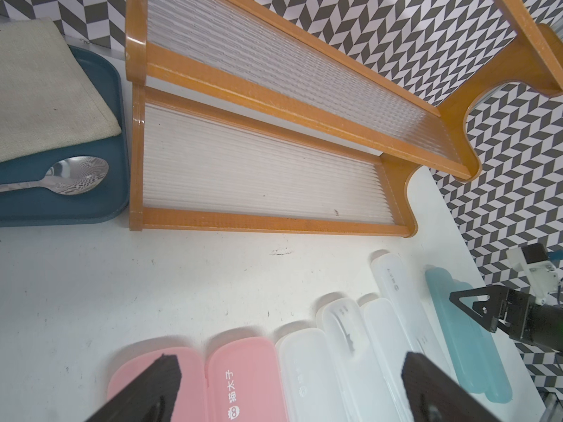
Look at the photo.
> dist point 339,177 to the folded beige woven cloth at 5,95?
45 cm
> From the camera's point of view, is the folded beige woven cloth at 5,95 or point 458,235 farther away?
point 458,235
> In this picture, how far from the camera is point 339,177?
47 cm
> I'd like the distance from the camera to the dark blue plastic tray at 31,215.
21 cm
> Please tell me whether point 153,342 or point 173,265 is farther from the camera.
point 173,265
